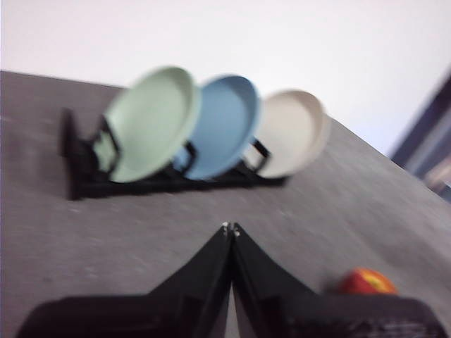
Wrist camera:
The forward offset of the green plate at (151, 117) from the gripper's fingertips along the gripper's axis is 15.7 inches.
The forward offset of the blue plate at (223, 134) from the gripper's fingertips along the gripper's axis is 16.5 inches.
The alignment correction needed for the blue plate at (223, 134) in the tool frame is 0.5 inches left and 2.5 inches down.
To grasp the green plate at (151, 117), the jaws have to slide left.
